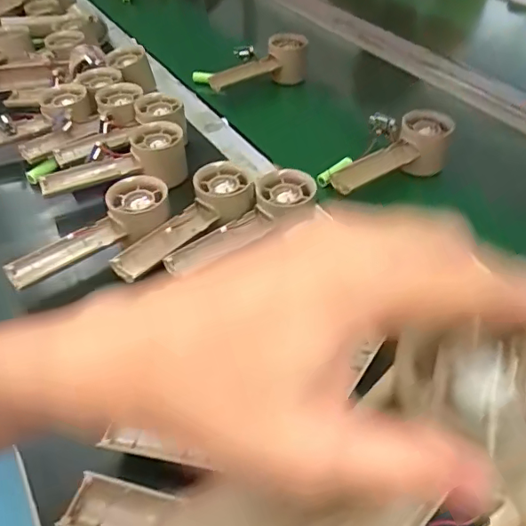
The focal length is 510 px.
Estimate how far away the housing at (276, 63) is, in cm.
74.0
